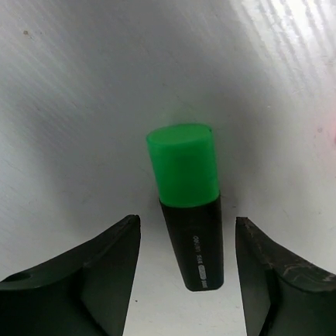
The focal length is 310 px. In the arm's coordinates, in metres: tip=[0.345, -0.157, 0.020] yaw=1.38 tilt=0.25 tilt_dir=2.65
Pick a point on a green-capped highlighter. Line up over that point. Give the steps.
Green-capped highlighter: at (186, 204)
Where the gripper would land: (185, 223)
Error right in the picture ~ 0.001 m
Error up in the picture ~ 0.017 m
Picture right, in the arm's axes = (cos(yaw), sin(yaw)) = (cos(1.38), sin(1.38)) = (0.190, 0.982)
Picture up, in the arm's axes = (-sin(yaw), cos(yaw)) = (-0.982, 0.190)
Move = error right * picture right + error up * picture up = 0.001 * (0.190, 0.982) + 0.017 * (-0.982, 0.190) = (-0.017, 0.004) m
Target = tip + move = (0.345, -0.157) + (-0.017, 0.004) = (0.328, -0.153) m
Length of the move = sqrt((-0.017)**2 + 0.004**2) = 0.017 m
Lined up before moving (within 0.02 m)? 0.017 < 0.02, so yes
